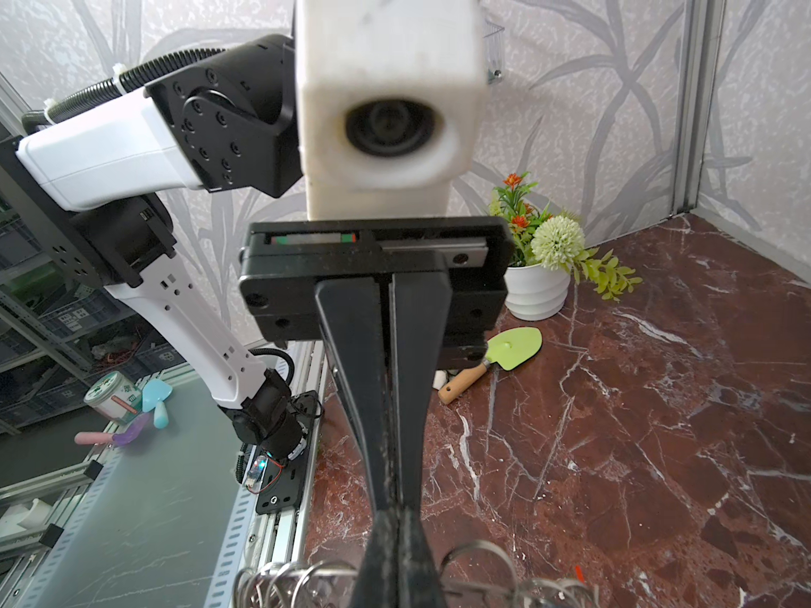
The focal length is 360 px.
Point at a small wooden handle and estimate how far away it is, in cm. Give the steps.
Location: (450, 390)
Edge pixels: (440, 399), (484, 363)
Size in pixels = √((484 − 440)² + (399 − 363)²) = 57 px
Real size ≈ 8.3 cm
Depth = focal length × real size / size in pixels = 360 × 8.3 / 57 = 52.4 cm
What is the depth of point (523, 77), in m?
0.580
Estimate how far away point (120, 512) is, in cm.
62.7
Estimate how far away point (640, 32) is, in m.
0.548
